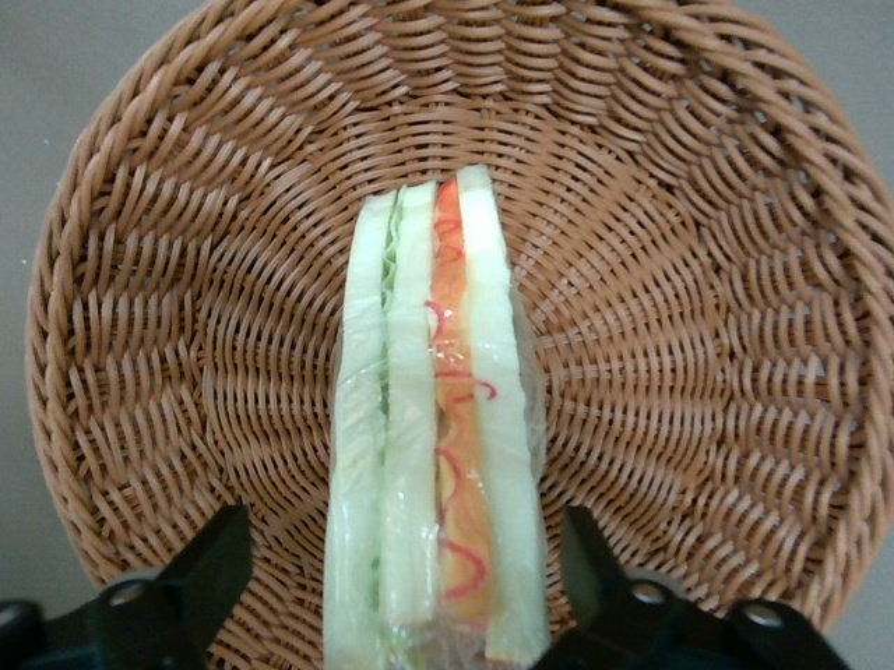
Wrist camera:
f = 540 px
1. in gripper frame, up/down to the basket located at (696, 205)?
a) 4 inches up b) 4 inches down
a
2. How far in front of the tool tip does the basket sit along the approach axis, ignoring sideways offset?
a) 7 inches b) 2 inches c) 4 inches
b
3. How far to the left or right of where the gripper is pointing is the basket?
a) 4 inches right b) 4 inches left
a
